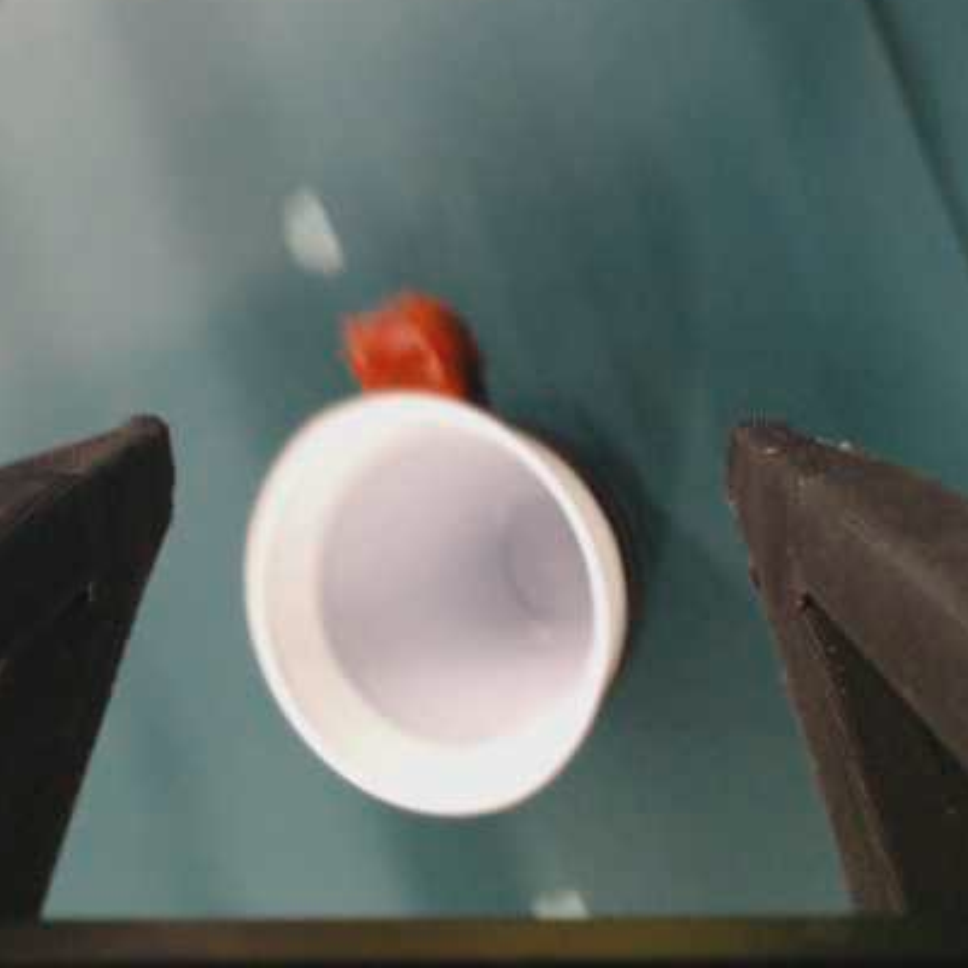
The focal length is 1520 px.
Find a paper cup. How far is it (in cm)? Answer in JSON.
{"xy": [435, 602], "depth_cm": 35.6}
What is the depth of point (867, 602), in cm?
9.1
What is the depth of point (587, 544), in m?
0.29
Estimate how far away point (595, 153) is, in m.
0.39
